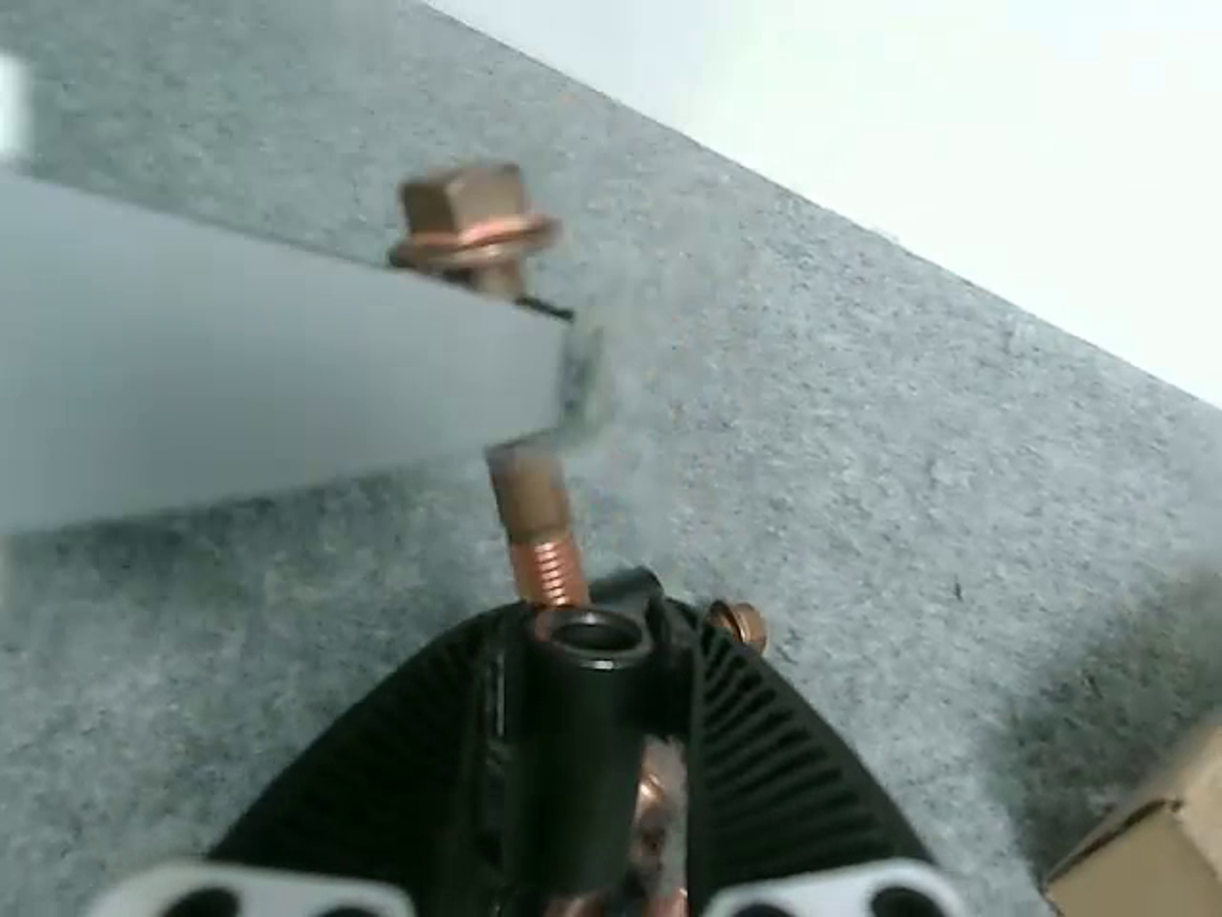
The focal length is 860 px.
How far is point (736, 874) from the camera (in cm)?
7.6
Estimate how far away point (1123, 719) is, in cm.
25.6
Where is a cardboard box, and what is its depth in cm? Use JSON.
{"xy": [1152, 860], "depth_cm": 17.4}
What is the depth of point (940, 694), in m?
0.247
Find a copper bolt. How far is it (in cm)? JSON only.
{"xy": [753, 625], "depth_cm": 23.4}
